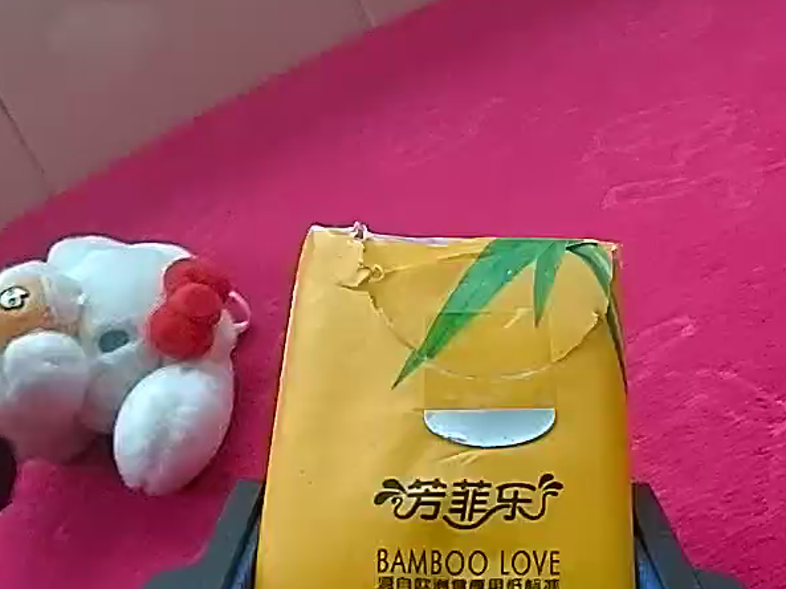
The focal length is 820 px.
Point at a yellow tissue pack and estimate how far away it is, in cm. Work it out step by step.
Position in the image: (449, 462)
Edges: (268, 456), (631, 475)
Apparent size = sqrt((631 - 268)^2 + (475 - 456)^2) = 363 px
Real size ≈ 4.7 cm
Depth = focal length * real size / apparent size = 820 * 4.7 / 363 = 10.6 cm
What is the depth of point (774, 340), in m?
0.179
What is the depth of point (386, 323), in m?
0.114
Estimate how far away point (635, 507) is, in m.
0.105
